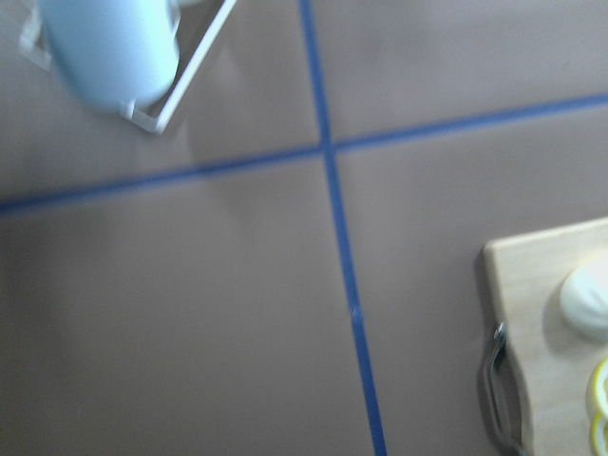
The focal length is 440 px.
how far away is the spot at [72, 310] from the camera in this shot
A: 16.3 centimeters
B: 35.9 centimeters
B
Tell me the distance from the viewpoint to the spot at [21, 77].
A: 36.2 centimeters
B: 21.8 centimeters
A
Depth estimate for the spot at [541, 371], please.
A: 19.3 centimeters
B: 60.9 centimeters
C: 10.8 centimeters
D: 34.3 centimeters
D
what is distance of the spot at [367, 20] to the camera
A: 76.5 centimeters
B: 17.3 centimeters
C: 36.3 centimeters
C
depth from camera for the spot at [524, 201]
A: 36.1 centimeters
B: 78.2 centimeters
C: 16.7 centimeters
A
